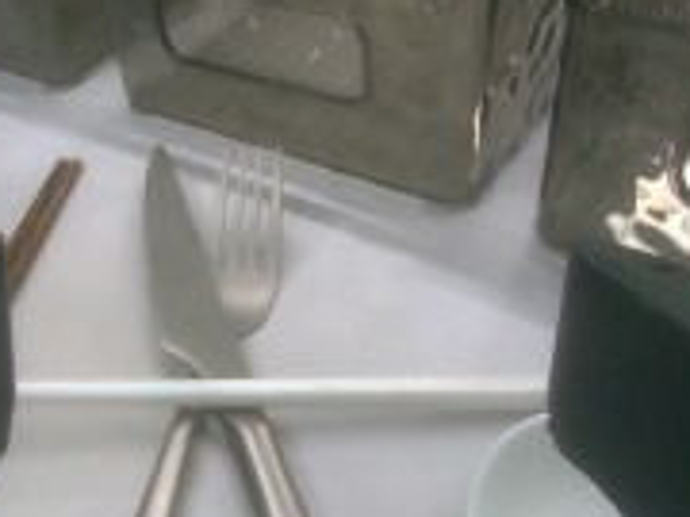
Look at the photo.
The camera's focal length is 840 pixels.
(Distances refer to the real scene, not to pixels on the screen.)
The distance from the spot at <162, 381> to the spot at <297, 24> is 0.123 metres.
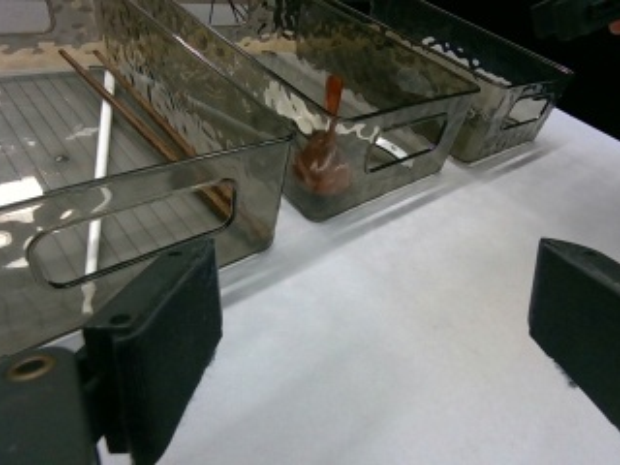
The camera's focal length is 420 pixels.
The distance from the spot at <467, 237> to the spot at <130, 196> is 0.226 metres.
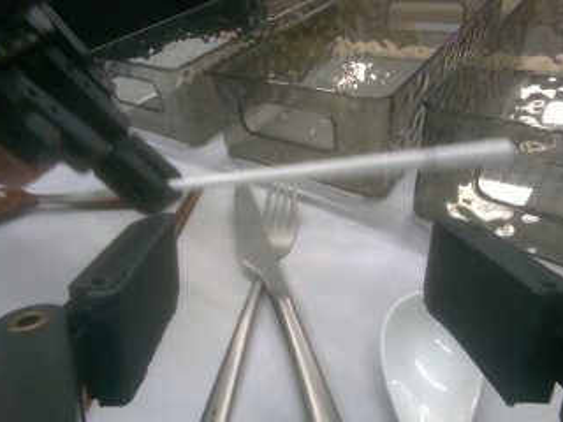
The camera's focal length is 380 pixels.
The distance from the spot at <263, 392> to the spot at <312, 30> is 0.369 metres.
